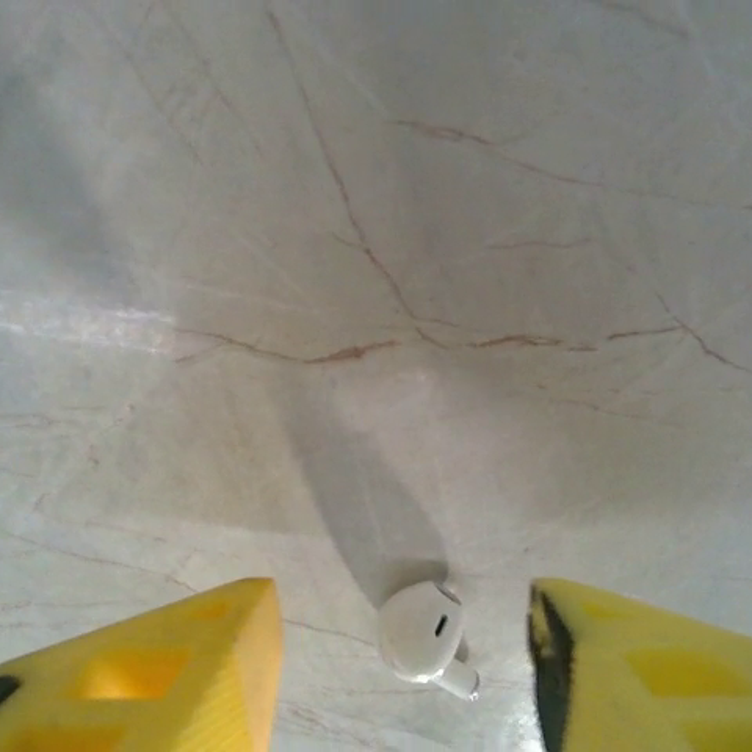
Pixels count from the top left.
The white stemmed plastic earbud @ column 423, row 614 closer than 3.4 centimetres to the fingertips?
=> Yep
